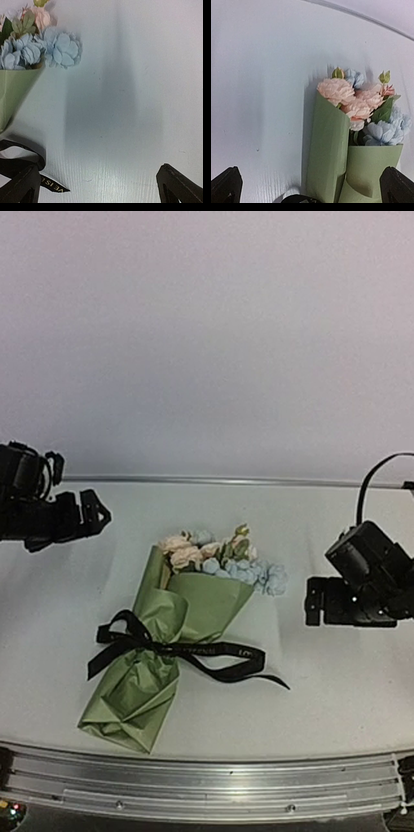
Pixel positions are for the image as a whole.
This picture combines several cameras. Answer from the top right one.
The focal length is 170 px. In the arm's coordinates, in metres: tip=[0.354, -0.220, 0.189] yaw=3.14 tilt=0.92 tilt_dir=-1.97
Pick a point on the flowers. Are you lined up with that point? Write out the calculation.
Flowers: pixel (357, 105)
Going straight down, the gripper lands at: (260, 163)
Gap right in the picture: about 0.149 m
Gap up in the picture: about 0.100 m
Picture right, in the arm's axes = (cos(yaw), sin(yaw)) = (cos(3.14), sin(3.14)) = (-1.000, 0.002)
Picture up, in the arm's axes = (-sin(yaw), cos(yaw)) = (-0.002, -1.000)
Move = gap right * picture right + gap up * picture up = 0.149 * (-1.000, 0.002) + 0.100 * (-0.002, -1.000) = (-0.149, -0.100) m
Goal = tip + move = (0.354, -0.220) + (-0.149, -0.100) = (0.205, -0.320) m
Length of the move = sqrt((-0.149)^2 + (-0.100)^2) = 0.179 m
Lined up (within 0.02 m)? 0.179 >= 0.02, so no
